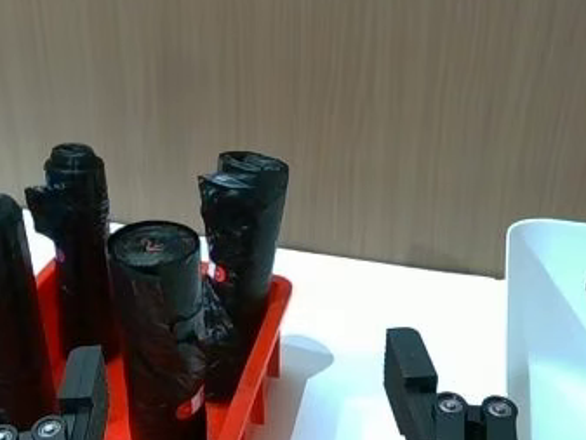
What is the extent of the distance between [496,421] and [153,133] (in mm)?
542

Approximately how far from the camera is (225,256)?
43.9 cm

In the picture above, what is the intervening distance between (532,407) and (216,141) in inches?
13.31

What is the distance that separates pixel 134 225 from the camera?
1.160 feet

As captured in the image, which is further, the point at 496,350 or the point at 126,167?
the point at 126,167

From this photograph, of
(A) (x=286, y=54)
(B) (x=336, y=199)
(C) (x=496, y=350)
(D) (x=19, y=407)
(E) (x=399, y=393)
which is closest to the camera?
(E) (x=399, y=393)

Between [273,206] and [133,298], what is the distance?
0.418 ft

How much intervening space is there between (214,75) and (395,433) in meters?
0.331

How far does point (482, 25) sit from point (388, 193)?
167 mm

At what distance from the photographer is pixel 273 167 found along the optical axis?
1.414ft

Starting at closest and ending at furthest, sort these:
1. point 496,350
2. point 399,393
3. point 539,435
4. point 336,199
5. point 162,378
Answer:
point 399,393 < point 162,378 < point 539,435 < point 496,350 < point 336,199

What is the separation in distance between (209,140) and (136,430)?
1.058 feet

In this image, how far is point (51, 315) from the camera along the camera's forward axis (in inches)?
18.95

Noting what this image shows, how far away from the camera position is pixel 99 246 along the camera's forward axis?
0.463 m

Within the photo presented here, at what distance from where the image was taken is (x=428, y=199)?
2.019ft

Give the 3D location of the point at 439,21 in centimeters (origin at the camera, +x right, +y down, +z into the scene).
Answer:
(11.6, -15.8, 54.2)

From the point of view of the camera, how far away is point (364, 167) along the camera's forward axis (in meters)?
0.616

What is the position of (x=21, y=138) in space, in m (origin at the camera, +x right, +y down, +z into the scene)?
(-0.281, -0.084, 0.684)

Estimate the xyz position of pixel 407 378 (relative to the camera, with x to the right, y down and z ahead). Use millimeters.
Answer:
(24, 33, 151)

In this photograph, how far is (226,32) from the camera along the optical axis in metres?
0.584

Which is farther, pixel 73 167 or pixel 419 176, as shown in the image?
pixel 419 176

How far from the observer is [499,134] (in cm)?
57.4

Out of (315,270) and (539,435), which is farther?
(315,270)
